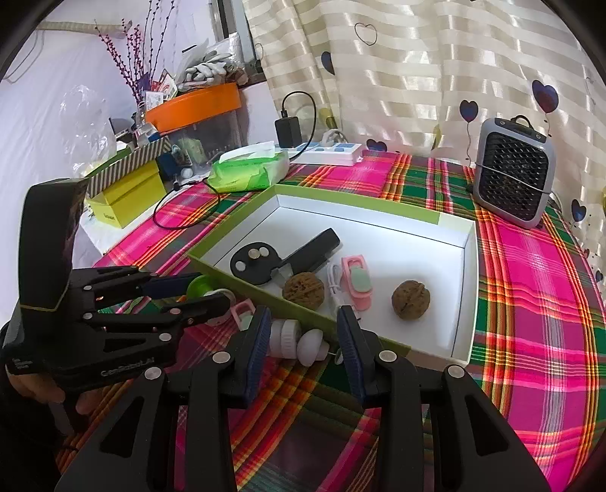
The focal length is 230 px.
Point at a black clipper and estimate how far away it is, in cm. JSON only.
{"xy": [303, 254], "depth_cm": 19.7}
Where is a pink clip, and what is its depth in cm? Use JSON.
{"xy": [358, 284], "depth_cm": 16.6}
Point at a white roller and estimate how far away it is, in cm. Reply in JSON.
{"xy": [299, 339], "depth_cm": 14.6}
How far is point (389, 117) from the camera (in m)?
0.389
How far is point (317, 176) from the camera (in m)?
0.383
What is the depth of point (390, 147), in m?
0.442
